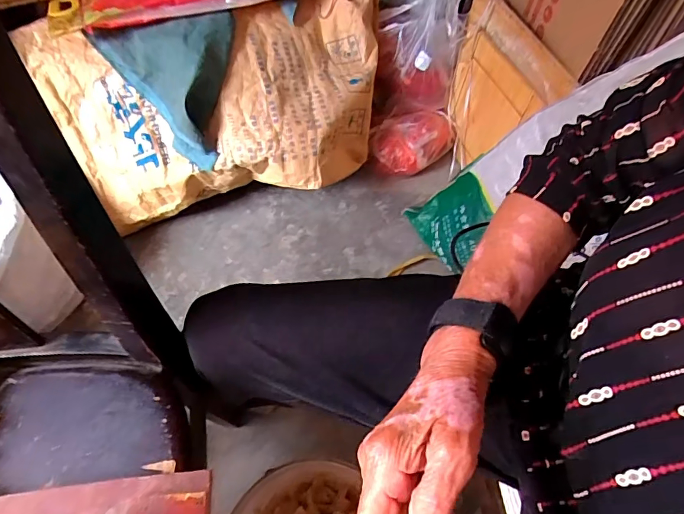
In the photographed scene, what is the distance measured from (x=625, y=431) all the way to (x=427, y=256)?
0.740 m

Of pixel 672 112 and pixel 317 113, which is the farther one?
pixel 317 113

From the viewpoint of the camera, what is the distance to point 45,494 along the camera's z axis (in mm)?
369

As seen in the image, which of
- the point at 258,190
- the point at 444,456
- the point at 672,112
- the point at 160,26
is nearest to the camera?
the point at 444,456

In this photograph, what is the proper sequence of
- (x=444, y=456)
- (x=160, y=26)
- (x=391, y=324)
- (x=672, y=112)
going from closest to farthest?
(x=444, y=456) < (x=672, y=112) < (x=391, y=324) < (x=160, y=26)

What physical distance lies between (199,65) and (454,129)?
2.121 feet

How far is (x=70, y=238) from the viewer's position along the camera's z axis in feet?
0.976

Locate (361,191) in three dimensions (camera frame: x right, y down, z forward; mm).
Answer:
(51, -167, 1113)

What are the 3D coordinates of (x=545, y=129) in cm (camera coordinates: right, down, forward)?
(33.3, -20.8, 71.5)

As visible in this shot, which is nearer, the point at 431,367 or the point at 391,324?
the point at 431,367

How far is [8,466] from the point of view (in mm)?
395

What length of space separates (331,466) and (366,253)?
0.528 metres

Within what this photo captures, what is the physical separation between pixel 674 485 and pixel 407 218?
0.842 metres

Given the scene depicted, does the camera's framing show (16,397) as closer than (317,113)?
Yes

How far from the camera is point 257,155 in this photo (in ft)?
2.900

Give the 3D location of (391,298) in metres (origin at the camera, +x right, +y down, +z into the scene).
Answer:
(0.047, 0.038, 0.408)

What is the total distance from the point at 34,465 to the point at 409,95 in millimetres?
1043

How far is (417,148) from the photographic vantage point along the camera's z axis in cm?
109.7

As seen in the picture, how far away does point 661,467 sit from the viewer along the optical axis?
24.1 centimetres

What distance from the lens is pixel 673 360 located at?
0.803 ft

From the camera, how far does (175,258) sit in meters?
1.002

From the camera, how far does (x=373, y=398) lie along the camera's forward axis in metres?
0.398

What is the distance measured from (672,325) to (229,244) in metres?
0.898
